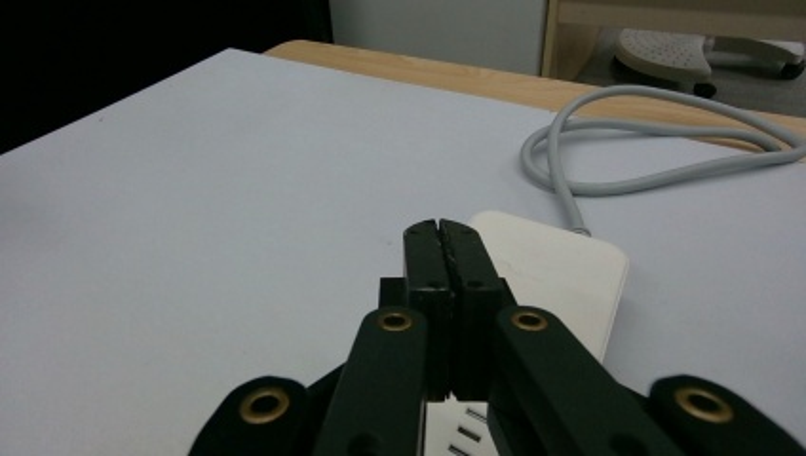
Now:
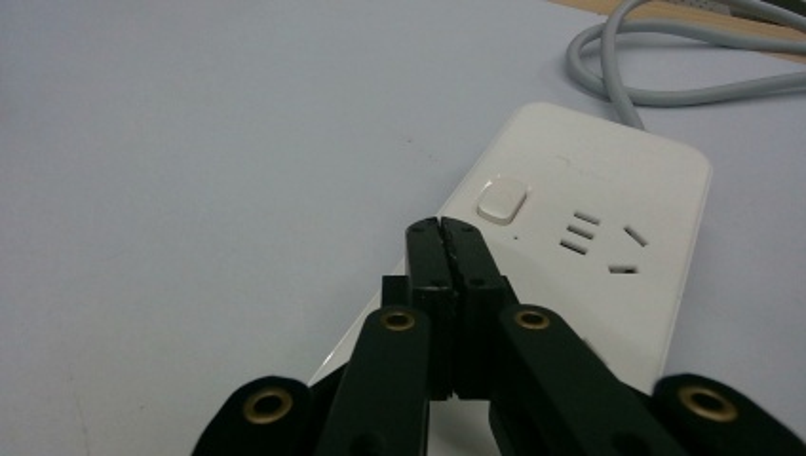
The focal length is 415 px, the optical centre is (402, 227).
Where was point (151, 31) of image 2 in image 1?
[173, 154]
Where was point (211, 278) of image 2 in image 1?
[227, 379]
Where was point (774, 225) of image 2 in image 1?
[695, 299]
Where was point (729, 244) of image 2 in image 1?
[657, 319]
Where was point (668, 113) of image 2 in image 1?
[607, 200]
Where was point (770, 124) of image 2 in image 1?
[694, 205]
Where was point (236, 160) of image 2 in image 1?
[245, 270]
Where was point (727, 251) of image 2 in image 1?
[655, 327]
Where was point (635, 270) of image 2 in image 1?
hidden
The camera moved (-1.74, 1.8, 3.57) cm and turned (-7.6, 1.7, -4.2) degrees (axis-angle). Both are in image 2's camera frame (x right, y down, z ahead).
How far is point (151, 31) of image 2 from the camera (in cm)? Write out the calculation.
Same point in image 1: (173, 154)
Lens distortion: small
Corrected for the turn = (173, 154) rotated by (7.6, -1.7, 4.2) degrees = (156, 76)
Disparity in y = 76 − 31 = 45 px
Pixels from centre = 76 − 227 = -151 px
Depth = (focal length × move down − pixels from centre × move ahead) / disparity = (415 × 1.8 − (-151) × 3.57) / 45 = (747 − (-539.07)) / 45 = 1286.07 / 45 = 28.6 cm
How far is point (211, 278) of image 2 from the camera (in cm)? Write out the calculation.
Same point in image 1: (227, 379)
Lens distortion: small
Corrected for the turn = (227, 379) rotated by (7.6, -1.7, 4.2) degrees = (211, 308)
Disparity in y = 308 − 278 = 30 px
Pixels from centre = 308 − 227 = 81 px
Depth = (focal length × move down − pixels from centre × move ahead) / disparity = (415 × 1.8 − 81 × 3.57) / 30 = (747 − 289.17) / 30 = 457.83 / 30 = 15.3 cm
